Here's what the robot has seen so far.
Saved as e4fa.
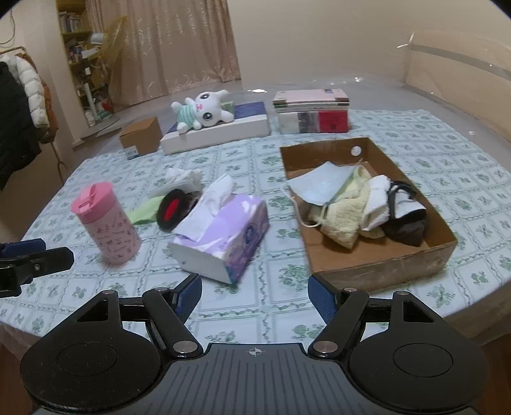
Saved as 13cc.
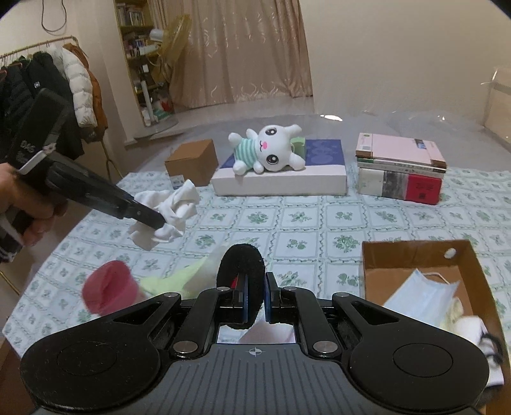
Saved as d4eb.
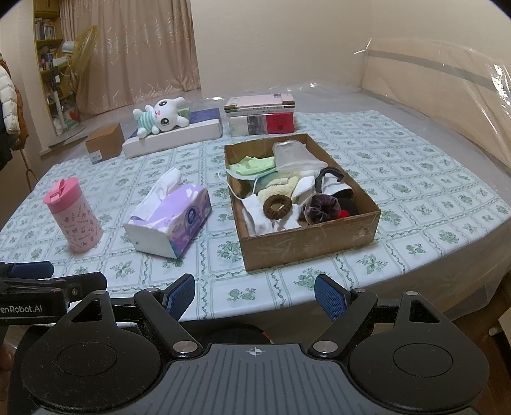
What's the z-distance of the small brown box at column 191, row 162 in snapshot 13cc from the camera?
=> 27.3 inches.
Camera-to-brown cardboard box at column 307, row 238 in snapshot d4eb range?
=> 12.8 inches.
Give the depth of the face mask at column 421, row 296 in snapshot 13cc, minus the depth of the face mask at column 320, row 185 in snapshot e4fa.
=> -5.1 inches.
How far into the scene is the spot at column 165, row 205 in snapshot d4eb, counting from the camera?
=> 14.6 inches.
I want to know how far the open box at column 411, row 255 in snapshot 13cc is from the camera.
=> 13.4 inches.
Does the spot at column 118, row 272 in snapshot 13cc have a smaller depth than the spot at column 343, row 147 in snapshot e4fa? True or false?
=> True.
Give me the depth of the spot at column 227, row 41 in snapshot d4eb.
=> 48.6 inches.
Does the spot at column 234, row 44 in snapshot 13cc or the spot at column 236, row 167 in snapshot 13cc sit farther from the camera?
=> The spot at column 234, row 44 in snapshot 13cc.
